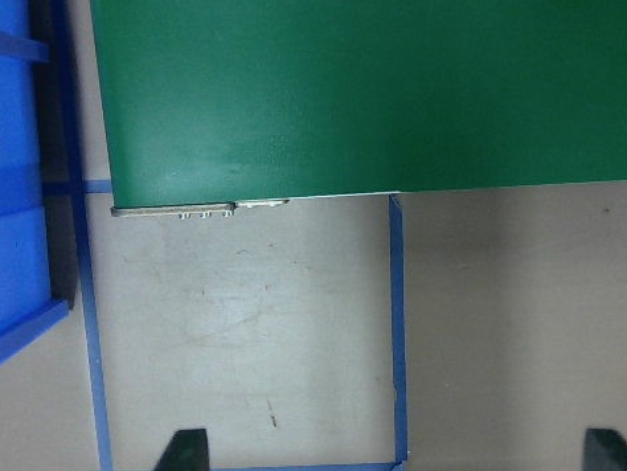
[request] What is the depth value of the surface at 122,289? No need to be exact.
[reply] around 19in
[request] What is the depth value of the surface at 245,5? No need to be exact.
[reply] around 15in
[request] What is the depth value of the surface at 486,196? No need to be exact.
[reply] around 18in
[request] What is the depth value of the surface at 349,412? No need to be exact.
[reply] around 20in
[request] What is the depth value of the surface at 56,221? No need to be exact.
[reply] around 19in
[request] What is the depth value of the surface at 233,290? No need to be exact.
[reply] around 19in
